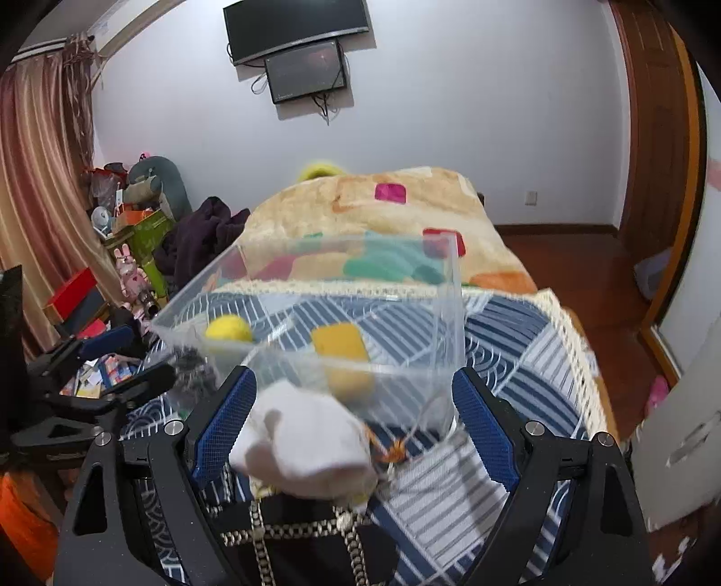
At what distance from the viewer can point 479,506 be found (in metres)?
0.122

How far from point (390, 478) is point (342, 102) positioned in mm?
1519

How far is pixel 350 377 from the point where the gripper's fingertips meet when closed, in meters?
0.021

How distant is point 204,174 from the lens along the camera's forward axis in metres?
1.426

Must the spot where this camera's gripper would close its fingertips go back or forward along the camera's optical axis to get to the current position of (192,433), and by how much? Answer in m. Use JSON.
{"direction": "back", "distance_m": 0.064}

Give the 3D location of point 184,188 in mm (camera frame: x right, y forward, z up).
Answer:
(-1093, 1476, 727)

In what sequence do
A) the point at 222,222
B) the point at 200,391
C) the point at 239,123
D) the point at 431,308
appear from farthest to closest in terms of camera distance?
1. the point at 239,123
2. the point at 222,222
3. the point at 431,308
4. the point at 200,391

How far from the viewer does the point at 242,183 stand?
147.2 centimetres

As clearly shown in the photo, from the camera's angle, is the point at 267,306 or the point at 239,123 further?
the point at 239,123

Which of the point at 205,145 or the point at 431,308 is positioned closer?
the point at 431,308

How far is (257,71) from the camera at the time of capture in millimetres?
1048

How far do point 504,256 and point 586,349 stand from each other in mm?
297

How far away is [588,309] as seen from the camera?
0.954 metres

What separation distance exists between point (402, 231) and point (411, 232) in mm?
18

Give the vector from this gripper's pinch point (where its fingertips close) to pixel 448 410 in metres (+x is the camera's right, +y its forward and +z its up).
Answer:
(0.056, 0.019, -0.029)

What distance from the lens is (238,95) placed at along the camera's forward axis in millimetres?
1133

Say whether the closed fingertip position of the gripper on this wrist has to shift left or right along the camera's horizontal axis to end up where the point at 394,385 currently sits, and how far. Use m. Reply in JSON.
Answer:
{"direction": "right", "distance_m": 0.021}

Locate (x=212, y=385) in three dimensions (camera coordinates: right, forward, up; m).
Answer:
(-0.101, 0.177, -0.062)

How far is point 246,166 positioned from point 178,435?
166.6cm

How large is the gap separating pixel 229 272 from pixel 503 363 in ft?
0.983

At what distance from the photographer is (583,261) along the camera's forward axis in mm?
1210

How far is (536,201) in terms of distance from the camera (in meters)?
1.379

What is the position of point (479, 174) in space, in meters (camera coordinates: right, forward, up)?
(0.715, 1.343, 0.707)

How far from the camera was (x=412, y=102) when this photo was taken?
1139 millimetres

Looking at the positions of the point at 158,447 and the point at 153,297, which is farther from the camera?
the point at 153,297

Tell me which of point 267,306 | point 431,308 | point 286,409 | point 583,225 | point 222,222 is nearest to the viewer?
point 286,409

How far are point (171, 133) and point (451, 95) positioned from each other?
5.398 ft
